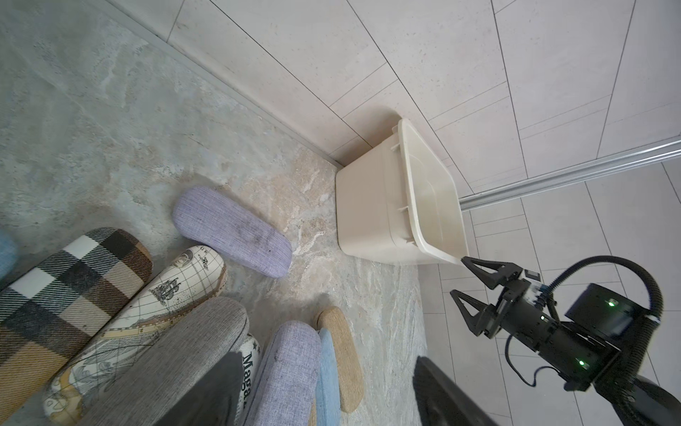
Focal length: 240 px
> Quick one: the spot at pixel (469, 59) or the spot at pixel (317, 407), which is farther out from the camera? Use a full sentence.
Of the spot at pixel (317, 407) and the spot at pixel (469, 59), the more distant from the viewpoint is the spot at pixel (469, 59).
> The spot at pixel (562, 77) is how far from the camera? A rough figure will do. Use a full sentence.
The camera depth at the spot at pixel (562, 77) is 38 centimeters.
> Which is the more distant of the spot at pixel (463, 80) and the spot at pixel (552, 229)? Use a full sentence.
From the camera's viewpoint, the farther of the spot at pixel (463, 80) and the spot at pixel (552, 229) is the spot at pixel (552, 229).
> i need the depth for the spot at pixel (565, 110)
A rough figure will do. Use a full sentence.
The distance between the camera and the spot at pixel (565, 110) comes out to 44 centimeters.
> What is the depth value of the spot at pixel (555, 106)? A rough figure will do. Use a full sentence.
The distance between the camera and the spot at pixel (555, 106) comes out to 43 centimeters.
